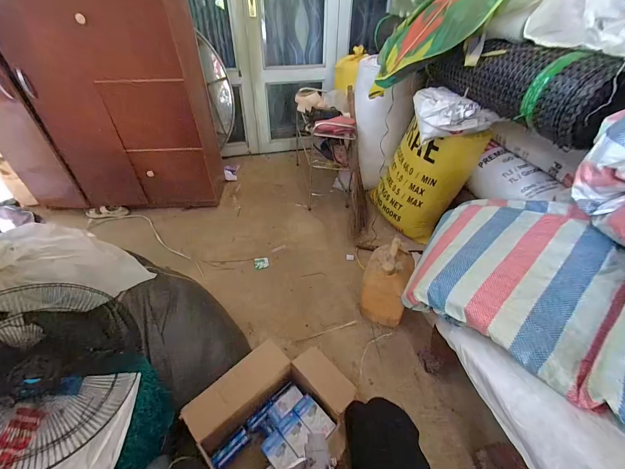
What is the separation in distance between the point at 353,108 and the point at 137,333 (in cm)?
161.4

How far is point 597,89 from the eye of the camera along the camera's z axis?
2.558 feet

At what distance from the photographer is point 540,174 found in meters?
1.266

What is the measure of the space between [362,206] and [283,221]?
1.656ft

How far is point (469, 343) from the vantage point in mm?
759

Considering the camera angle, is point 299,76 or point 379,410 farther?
point 299,76

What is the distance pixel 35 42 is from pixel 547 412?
2.251 m

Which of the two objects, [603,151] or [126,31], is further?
[126,31]

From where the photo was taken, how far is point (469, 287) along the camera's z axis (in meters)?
0.784

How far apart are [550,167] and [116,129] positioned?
2105mm

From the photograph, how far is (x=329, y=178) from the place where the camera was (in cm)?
207.0

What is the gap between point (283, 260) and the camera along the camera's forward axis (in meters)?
1.651

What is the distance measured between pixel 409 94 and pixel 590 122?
81.1cm

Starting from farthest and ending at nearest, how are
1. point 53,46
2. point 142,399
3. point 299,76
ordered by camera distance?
point 299,76 > point 53,46 > point 142,399

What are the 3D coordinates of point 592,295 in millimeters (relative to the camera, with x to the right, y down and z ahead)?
(661, 145, 686)

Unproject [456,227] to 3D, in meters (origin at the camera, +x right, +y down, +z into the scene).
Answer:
(0.513, -0.023, 1.032)

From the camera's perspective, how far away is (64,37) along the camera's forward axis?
1.320 metres

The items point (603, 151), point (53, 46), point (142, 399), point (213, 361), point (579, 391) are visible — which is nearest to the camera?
point (579, 391)

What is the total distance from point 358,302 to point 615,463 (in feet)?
3.126

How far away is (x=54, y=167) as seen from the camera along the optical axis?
1.815 metres

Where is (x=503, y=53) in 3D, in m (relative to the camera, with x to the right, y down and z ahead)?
(0.674, -0.638, 1.024)

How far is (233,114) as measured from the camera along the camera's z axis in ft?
7.157

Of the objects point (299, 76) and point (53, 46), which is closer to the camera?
point (53, 46)
